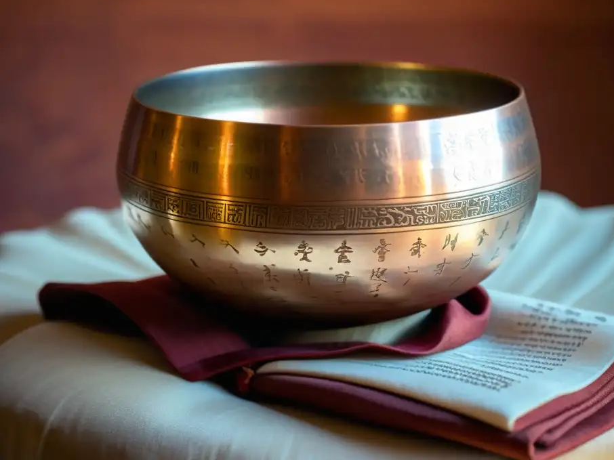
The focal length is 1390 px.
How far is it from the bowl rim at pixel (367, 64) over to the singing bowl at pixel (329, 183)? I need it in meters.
0.189

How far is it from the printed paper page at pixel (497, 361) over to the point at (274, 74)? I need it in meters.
0.210

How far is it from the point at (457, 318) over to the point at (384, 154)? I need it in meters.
0.098

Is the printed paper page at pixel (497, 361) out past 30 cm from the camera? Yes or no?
yes

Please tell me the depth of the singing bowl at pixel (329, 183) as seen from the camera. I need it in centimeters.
52.5

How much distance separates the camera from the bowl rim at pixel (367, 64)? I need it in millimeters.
702

